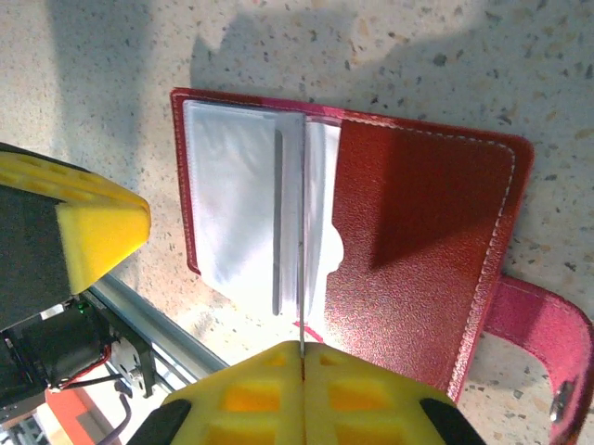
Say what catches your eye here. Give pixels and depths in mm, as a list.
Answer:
- card holder (418,233): 114 mm

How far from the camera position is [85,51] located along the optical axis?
9.30 inches

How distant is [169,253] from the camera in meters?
0.247

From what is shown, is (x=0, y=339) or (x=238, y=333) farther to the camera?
(x=0, y=339)

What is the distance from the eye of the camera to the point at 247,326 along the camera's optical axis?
0.211 meters

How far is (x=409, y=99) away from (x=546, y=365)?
8.9 cm

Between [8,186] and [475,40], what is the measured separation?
14.9 centimetres

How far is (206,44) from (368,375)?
0.502 feet

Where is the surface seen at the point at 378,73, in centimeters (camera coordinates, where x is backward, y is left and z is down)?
(-11.5, -2.5, -4.9)

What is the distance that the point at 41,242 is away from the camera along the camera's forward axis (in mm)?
123

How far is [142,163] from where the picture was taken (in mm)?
233

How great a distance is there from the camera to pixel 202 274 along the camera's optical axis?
0.200 metres

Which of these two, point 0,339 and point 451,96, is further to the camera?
point 0,339

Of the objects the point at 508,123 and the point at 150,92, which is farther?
the point at 150,92

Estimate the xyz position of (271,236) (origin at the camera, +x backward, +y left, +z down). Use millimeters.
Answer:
(-152, 11, 4)

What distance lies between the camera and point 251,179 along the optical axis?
150mm

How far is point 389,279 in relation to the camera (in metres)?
0.127

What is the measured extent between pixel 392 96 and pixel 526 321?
0.079m
